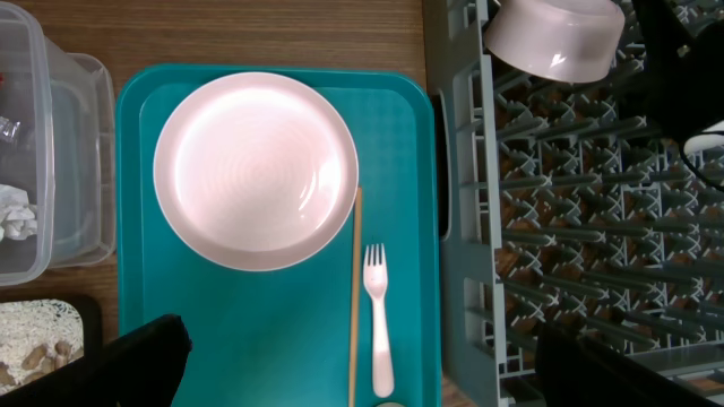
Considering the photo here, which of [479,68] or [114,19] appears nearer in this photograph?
[479,68]

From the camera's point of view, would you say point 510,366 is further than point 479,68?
Yes

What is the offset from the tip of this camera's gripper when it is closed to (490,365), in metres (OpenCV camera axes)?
(0.109, 0.103, 0.214)

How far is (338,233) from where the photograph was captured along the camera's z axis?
37.5 cm

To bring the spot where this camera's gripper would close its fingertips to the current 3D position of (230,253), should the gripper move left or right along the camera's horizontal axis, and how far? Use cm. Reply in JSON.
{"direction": "left", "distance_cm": 12.4}

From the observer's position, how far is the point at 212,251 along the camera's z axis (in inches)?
13.40

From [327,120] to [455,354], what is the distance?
0.266 metres

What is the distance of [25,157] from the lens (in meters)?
0.319

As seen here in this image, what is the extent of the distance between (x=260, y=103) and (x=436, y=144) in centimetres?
18.1

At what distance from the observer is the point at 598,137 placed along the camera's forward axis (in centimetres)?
40.3

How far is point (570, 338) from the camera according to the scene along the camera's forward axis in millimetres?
82

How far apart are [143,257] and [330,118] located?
22.1 cm

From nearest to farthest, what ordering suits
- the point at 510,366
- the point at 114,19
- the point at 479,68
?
the point at 479,68 < the point at 114,19 < the point at 510,366

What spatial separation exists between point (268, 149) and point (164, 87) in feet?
0.369

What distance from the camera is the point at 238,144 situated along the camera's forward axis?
1.169 feet

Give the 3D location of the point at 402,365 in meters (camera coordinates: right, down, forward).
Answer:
(0.041, 0.170, 0.387)

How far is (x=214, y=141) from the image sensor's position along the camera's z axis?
1.155 feet

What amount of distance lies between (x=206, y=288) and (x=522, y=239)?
30.9 centimetres

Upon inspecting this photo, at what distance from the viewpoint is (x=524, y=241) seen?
0.353 m

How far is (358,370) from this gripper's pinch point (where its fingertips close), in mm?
313

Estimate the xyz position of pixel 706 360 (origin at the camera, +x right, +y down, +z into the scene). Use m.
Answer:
(0.377, 0.171, 0.401)

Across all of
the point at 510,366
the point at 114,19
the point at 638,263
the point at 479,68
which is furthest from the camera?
the point at 638,263

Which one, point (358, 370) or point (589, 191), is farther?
point (589, 191)

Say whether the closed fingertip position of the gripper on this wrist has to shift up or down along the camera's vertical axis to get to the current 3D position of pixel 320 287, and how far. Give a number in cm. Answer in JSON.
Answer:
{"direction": "down", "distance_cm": 5.0}

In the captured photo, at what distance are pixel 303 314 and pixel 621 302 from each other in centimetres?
35.6

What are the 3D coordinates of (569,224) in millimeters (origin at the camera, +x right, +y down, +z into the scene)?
(233, 22, 413)

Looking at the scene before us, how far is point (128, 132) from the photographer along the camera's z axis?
1.091 ft
